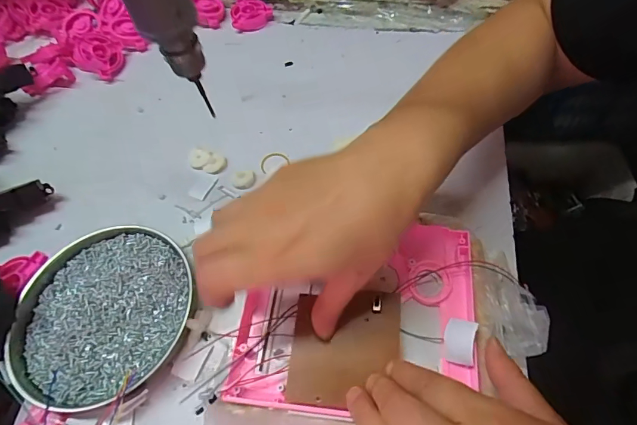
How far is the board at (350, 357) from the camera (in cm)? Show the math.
Edges: (314, 295), (314, 406)
Actual size ≈ 7.4 cm
Apparent size = 406 - 295 = 111 px
Focal length ≈ 400 px
Distance = focal length × actual size / apparent size = 400 × 7.4 / 111 = 26.7 cm
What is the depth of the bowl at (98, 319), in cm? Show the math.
Edges: (15, 313), (191, 313)
Actual size ≈ 14.1 cm
Apparent size = 191 - 15 = 176 px
Distance = focal length × actual size / apparent size = 400 × 14.1 / 176 = 32.0 cm
